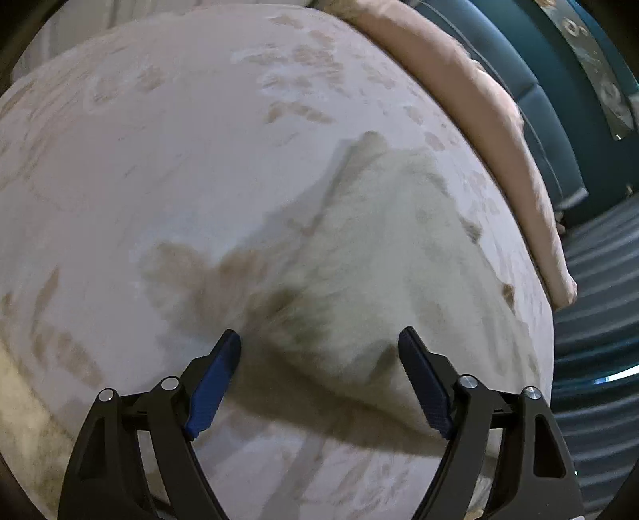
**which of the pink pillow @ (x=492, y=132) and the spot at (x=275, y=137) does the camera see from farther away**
pink pillow @ (x=492, y=132)

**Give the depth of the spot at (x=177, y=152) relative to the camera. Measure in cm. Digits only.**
11.6

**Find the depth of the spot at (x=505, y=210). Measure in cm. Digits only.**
55.4

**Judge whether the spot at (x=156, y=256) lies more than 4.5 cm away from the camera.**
yes

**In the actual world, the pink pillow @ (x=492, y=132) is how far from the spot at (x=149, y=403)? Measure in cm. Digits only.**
86.1

